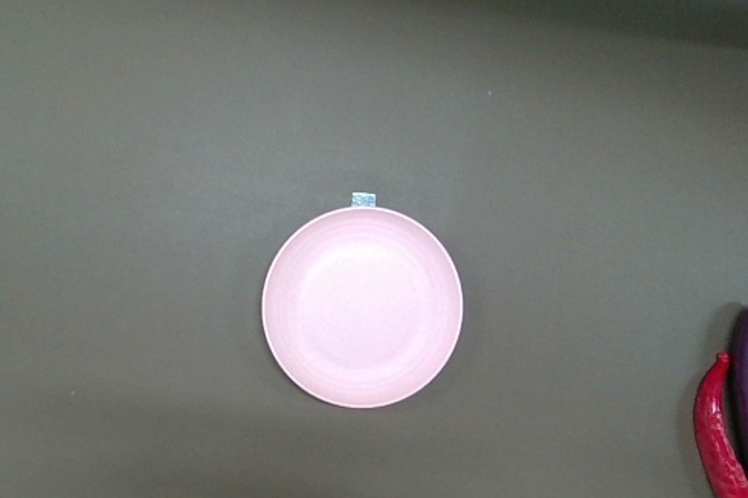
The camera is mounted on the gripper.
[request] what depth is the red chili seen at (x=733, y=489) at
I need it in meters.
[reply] ~0.62 meters
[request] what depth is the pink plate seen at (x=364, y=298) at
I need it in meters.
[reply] ~0.60 meters
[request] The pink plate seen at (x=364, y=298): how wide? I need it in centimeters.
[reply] ~20 centimeters
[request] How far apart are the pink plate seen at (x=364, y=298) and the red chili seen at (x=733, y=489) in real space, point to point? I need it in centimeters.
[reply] ~44 centimeters
